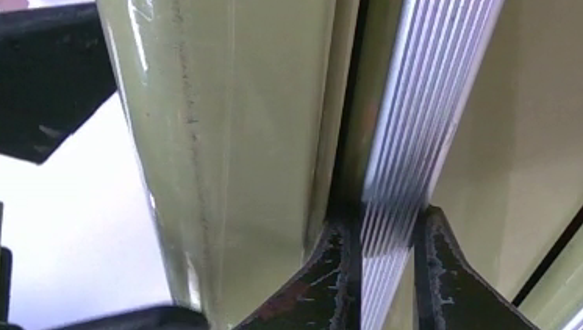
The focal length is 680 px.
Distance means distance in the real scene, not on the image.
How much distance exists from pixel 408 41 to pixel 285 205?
0.144 ft

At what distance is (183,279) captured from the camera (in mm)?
156

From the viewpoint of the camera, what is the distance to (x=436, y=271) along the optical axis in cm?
10.1

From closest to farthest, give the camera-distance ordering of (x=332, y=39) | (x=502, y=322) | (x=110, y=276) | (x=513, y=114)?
(x=502, y=322), (x=332, y=39), (x=513, y=114), (x=110, y=276)

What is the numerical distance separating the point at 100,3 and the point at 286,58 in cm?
2.7

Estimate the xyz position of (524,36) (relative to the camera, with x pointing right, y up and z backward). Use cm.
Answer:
(4.0, 2.2, -11.2)

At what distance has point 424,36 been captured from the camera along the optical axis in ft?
0.32

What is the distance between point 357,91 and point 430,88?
0.048 ft

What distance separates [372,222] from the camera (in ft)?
0.41

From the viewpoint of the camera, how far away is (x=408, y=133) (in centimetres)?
11.5

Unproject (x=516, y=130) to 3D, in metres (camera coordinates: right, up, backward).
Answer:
(0.045, 0.007, -0.131)

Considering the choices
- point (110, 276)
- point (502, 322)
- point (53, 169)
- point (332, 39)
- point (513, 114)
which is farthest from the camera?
point (110, 276)

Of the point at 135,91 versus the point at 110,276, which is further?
the point at 110,276

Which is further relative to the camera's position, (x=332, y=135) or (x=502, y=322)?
(x=332, y=135)

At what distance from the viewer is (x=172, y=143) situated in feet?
0.39

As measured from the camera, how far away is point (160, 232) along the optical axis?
14.4 centimetres

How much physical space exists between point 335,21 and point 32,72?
5.05 inches

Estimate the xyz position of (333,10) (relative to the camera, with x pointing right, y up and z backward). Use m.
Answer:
(0.006, 0.022, -0.096)

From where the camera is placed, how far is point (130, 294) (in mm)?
913

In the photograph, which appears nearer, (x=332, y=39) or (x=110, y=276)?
(x=332, y=39)

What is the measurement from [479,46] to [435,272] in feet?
0.12

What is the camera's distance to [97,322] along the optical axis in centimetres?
13.9

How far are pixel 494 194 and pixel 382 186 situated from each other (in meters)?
0.04
